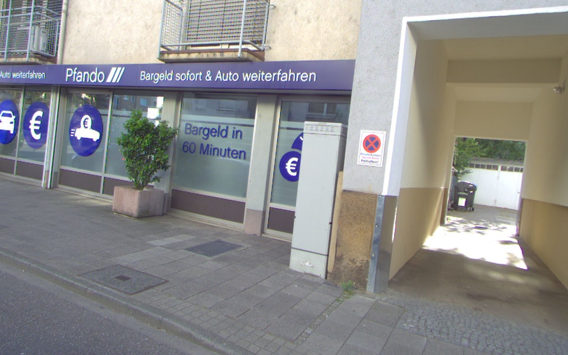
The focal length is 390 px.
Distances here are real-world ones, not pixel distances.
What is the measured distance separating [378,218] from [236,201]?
3266 millimetres

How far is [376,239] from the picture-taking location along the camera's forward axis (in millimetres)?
4629

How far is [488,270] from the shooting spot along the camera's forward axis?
6.84m

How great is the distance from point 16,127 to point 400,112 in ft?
34.1

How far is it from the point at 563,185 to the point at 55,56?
11.2m

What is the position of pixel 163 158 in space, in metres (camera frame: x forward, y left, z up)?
(7.12, 2.23, 0.34)

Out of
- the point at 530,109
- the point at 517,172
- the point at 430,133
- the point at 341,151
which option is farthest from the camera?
the point at 517,172

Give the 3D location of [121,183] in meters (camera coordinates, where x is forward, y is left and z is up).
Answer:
(8.53, 3.60, -0.12)

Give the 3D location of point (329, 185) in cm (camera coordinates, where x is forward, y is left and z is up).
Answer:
(493, -56, -10)

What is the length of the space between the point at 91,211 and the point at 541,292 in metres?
7.64

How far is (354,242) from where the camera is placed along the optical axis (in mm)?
4683

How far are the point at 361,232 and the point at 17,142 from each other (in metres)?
9.93

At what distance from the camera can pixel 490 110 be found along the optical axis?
1334 cm

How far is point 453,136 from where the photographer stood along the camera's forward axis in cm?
1395

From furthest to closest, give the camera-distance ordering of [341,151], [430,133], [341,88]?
[430,133]
[341,88]
[341,151]

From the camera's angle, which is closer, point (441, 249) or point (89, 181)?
point (441, 249)

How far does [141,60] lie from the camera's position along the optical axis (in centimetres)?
826

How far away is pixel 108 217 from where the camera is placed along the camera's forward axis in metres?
6.98

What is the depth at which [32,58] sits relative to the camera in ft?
29.5

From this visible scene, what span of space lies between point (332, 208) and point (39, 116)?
8817 millimetres

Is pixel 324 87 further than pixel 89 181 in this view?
No

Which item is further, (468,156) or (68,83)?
(468,156)

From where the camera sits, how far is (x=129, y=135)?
7.33 metres
